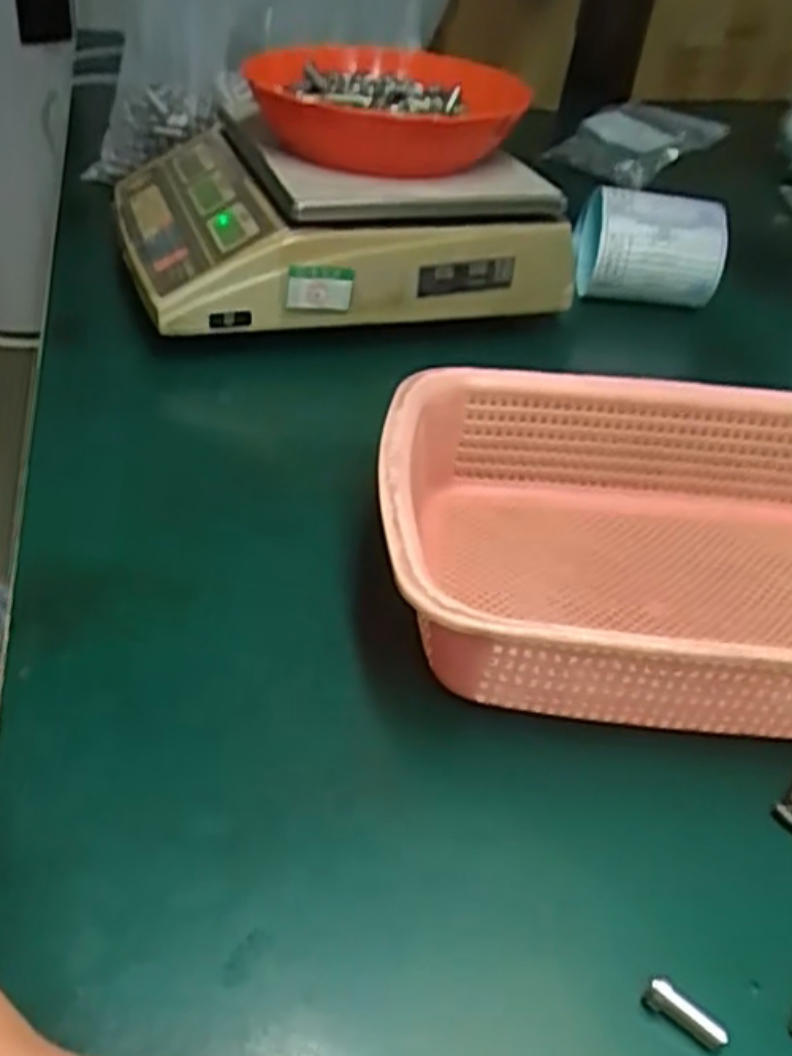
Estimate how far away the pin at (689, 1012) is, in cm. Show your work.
Edge pixels: (648, 985), (722, 1049)
True span: about 3.3 cm
Apparent span = sqrt((722 - 648)^2 + (1049 - 985)^2) = 98 px
Focal length: about 910 px
Distance from the camera = focal length * true span / apparent span = 910 * 3.3 / 98 = 30.6 cm
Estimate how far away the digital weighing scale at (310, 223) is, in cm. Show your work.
Edge pixels: (117, 226), (563, 200)
True span: about 37.3 cm
Apparent span = sqrt((563 - 117)^2 + (226 - 200)^2) = 447 px
Distance from the camera = focal length * true span / apparent span = 910 * 37.3 / 447 = 75.9 cm
